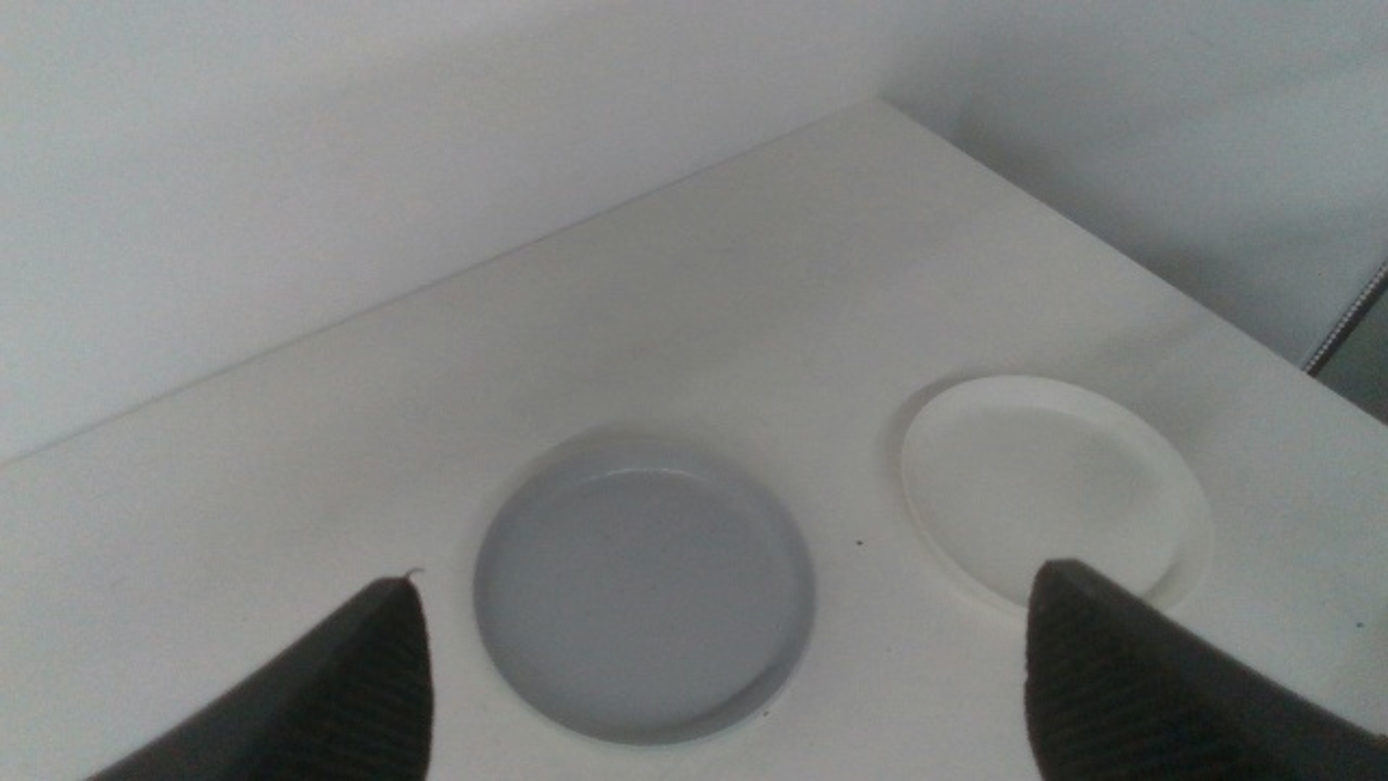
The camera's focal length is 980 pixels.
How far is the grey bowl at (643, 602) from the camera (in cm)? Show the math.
True size ≈ 18.2 cm
Opposite edges: (532, 705), (754, 482)
Apparent size = √((754 − 532)² + (705 − 482)²) = 315 px
Depth = focal length × true size / apparent size = 980 × 18.2 / 315 = 56.6 cm
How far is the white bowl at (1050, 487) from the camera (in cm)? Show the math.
True size ≈ 18.5 cm
Opposite edges: (902, 486), (1203, 495)
Apparent size = √((1203 − 902)² + (495 − 486)²) = 301 px
Depth = focal length × true size / apparent size = 980 × 18.5 / 301 = 60.2 cm
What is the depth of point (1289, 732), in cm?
7.8
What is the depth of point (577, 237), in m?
0.761
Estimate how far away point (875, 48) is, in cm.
87.8
